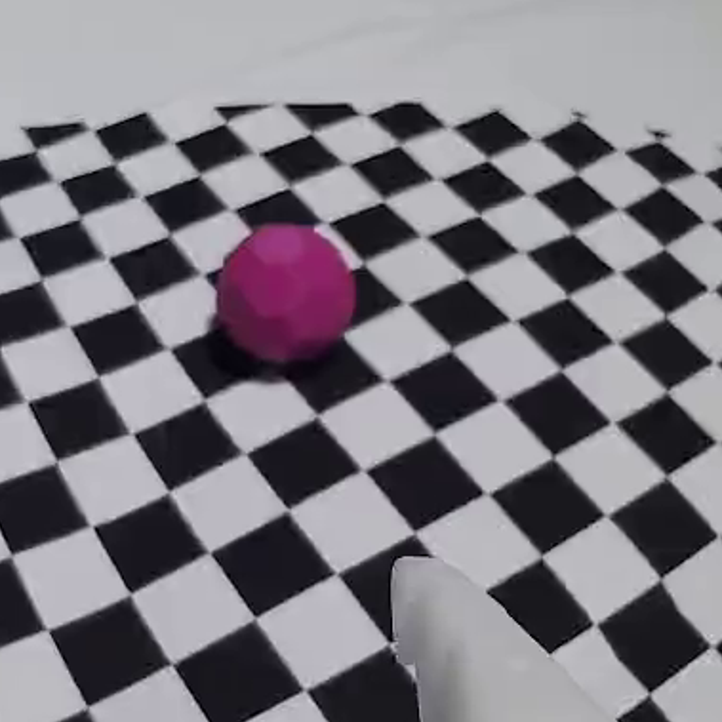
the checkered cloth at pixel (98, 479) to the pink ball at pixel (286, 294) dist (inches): 2.4
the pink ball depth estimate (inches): 9.5
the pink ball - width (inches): 1.3
